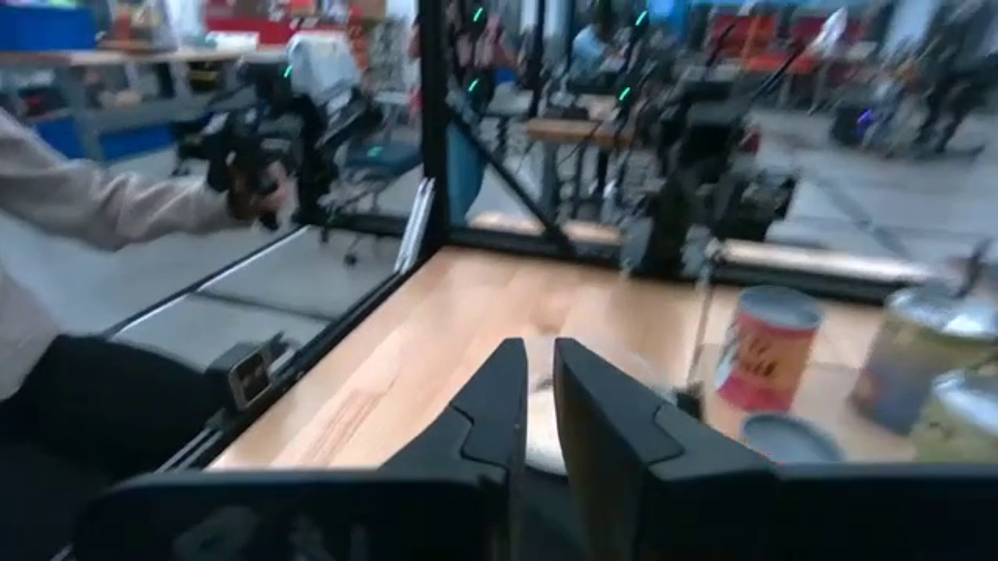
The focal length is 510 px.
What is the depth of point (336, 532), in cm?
3.5
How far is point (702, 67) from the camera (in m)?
0.590
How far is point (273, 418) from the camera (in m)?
0.463
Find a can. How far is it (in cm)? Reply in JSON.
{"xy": [933, 340], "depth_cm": 36.0}
